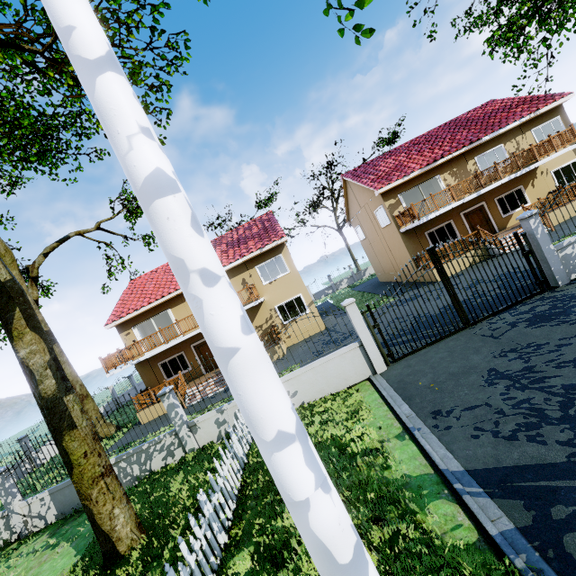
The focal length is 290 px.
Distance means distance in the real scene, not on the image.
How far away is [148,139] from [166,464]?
1104 centimetres

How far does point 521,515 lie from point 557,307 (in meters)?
6.62

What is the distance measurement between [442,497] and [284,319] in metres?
15.5

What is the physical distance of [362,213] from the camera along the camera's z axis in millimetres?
24531

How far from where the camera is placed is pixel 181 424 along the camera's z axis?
941 centimetres

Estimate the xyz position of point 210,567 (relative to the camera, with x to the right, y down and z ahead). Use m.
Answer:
(-1.28, 4.60, 4.74)

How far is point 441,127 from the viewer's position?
23.0 metres

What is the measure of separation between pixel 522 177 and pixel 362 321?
60.0ft

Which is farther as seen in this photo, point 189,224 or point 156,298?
point 156,298

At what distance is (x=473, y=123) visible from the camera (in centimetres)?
2055

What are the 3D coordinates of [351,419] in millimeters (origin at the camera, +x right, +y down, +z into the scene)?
(1621, 3369, 7359)

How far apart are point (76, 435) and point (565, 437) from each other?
28.8 ft

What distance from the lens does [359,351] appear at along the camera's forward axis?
932 cm

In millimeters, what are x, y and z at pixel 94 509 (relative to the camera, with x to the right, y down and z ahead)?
(-3967, 4538, 5891)

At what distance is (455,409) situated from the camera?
19.4 ft

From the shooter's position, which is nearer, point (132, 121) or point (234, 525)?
point (132, 121)

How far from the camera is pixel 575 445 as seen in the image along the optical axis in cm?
405

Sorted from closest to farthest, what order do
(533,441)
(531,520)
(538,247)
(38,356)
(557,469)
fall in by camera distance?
(531,520), (557,469), (533,441), (38,356), (538,247)

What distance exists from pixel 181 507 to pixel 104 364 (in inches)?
532

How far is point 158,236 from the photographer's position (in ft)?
4.58

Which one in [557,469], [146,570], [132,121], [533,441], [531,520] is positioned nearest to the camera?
[132,121]

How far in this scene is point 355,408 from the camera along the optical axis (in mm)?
7875

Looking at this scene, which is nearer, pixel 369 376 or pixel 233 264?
pixel 369 376
